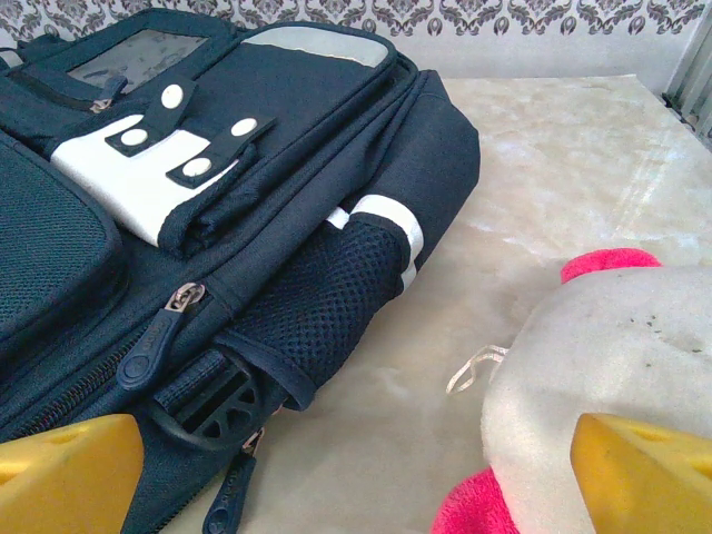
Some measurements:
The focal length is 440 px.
Seen from the camera, the spot at x=10, y=211 lies further off than the spot at x=40, y=392 by about 4.2 centimetres.
From the spot at x=381, y=61 to the spot at x=7, y=423 it is 23.5 centimetres.
The distance between the lens and the spot at x=277, y=387 is 16.0 centimetres.
